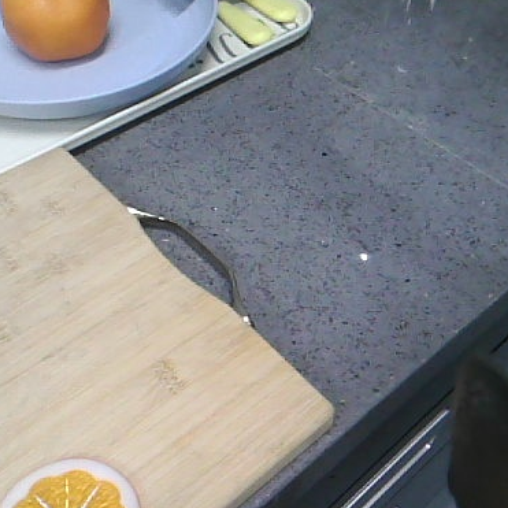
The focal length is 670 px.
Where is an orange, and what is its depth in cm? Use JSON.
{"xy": [55, 22], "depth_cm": 44.3}
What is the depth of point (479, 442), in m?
0.094
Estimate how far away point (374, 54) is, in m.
0.499
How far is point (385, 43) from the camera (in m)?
0.508
